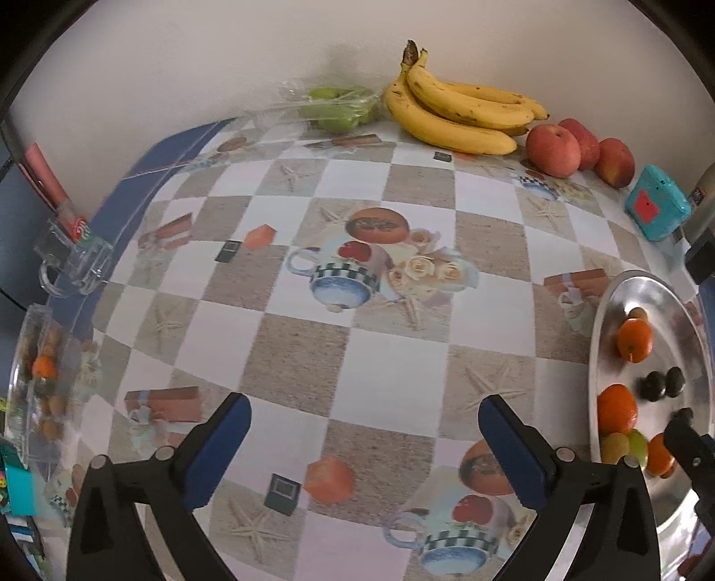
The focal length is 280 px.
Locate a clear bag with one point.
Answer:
[335, 110]

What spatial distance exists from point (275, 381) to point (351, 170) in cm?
21.1

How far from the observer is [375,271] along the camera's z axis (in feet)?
0.652

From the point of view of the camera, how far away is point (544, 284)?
184 millimetres

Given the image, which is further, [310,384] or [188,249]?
[188,249]

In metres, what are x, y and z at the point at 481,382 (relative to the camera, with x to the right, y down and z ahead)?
(0.075, 0.043, 0.159)

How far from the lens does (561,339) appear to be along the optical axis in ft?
0.540

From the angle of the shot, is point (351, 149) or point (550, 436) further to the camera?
point (351, 149)

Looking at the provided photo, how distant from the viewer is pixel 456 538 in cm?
11.5

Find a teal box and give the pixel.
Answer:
[655, 208]

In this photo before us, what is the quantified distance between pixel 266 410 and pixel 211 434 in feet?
0.297

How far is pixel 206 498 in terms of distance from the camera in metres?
0.061

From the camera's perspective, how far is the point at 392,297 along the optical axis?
189 mm

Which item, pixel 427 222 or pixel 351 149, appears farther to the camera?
pixel 351 149

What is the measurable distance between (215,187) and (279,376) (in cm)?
23.9

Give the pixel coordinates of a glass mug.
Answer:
[74,264]

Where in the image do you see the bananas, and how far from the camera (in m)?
(456, 112), 0.229 m

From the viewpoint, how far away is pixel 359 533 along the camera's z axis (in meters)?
0.123

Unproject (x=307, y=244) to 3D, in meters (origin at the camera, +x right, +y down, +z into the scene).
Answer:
(-0.045, -0.057, 0.215)

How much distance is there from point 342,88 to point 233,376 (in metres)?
0.410

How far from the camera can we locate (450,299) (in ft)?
0.608
